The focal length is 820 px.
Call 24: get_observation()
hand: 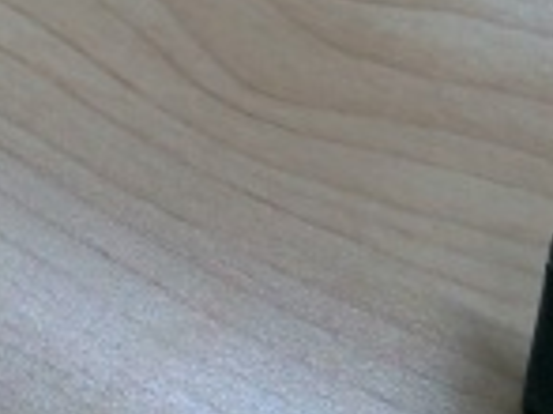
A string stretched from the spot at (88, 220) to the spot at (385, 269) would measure 0.041 metres.
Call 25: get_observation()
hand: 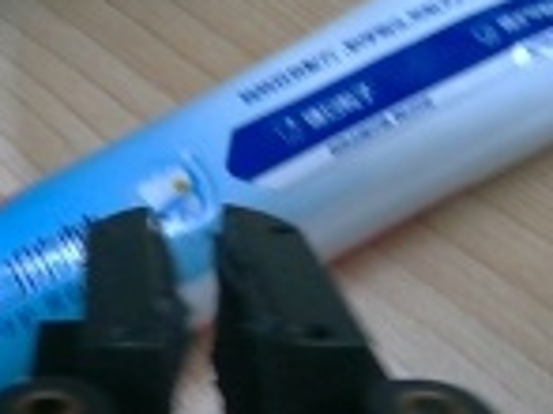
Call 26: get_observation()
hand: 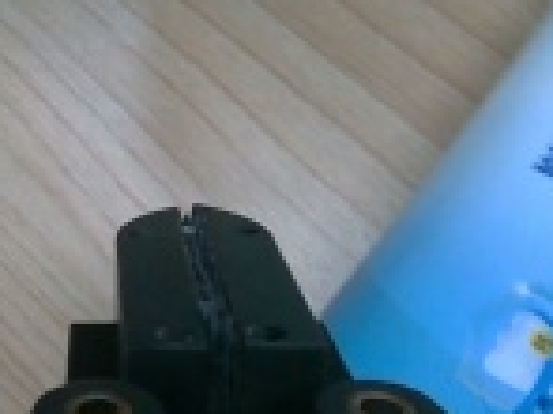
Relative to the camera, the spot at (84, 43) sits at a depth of 0.158 metres.
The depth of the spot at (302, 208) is 0.143 metres.
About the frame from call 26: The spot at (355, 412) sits 0.073 metres from the camera.
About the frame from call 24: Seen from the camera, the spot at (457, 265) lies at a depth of 0.118 metres.
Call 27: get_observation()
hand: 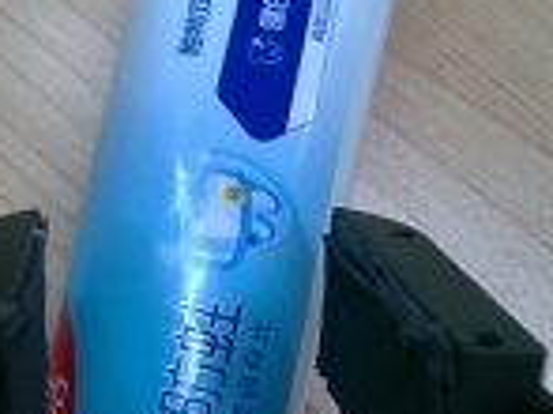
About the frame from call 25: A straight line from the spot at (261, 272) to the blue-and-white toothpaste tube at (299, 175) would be 0.059 metres long.
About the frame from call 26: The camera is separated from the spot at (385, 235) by 0.133 metres.
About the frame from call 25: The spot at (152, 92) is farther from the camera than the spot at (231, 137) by 0.044 metres.
